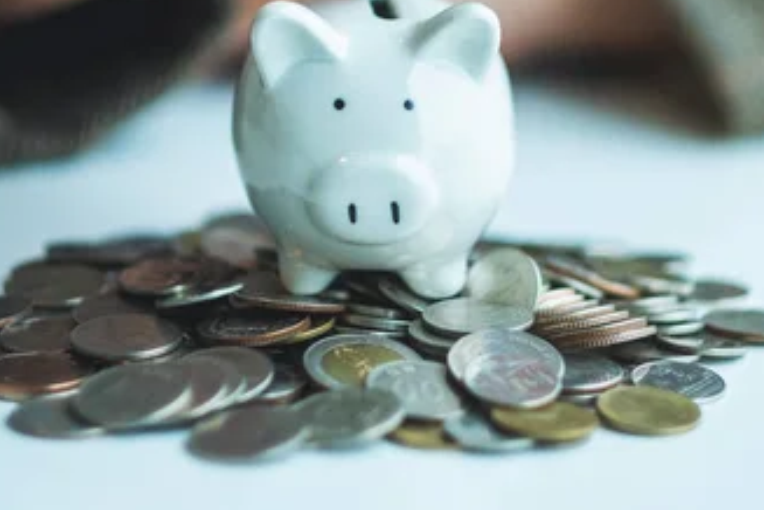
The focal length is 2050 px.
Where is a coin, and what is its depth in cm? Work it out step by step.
Position in the image: (108, 251)
Opposite edges: (45, 253), (169, 246)
Apparent span = √((169 - 45)² + (253 - 246)²) = 124 px
Real span ≈ 2.9 cm
Distance from the camera = focal length · real span / apparent span = 2050 · 2.9 / 124 = 47.9 cm
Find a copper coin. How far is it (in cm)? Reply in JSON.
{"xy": [31, 375], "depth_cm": 41.2}
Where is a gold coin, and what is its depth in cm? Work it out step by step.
Position in the image: (648, 410)
Opposite edges: (596, 405), (699, 417)
Apparent span = √((699 - 596)² + (417 - 405)²) = 104 px
Real span ≈ 2.0 cm
Distance from the camera = focal length · real span / apparent span = 2050 · 2.0 / 104 = 39.4 cm
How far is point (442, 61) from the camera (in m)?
0.434
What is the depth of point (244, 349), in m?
0.416
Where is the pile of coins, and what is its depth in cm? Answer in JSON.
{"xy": [342, 347], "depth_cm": 41.9}
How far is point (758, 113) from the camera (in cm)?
59.5
